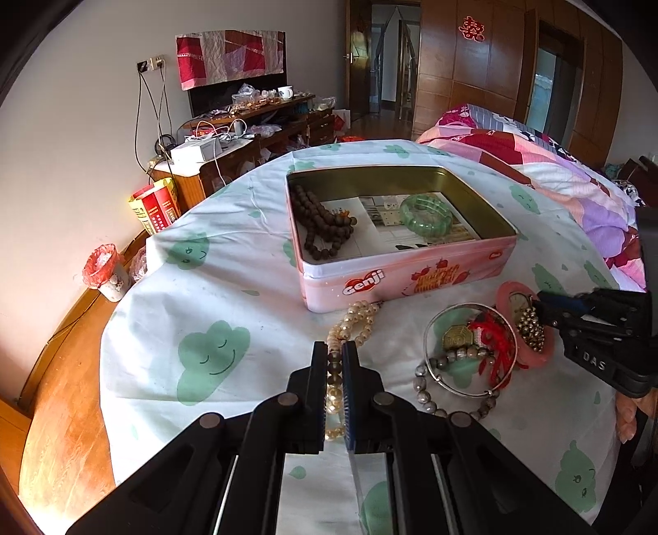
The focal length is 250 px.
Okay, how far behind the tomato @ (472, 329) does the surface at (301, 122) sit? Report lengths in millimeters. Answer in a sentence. I don't see the tomato anywhere in the frame.
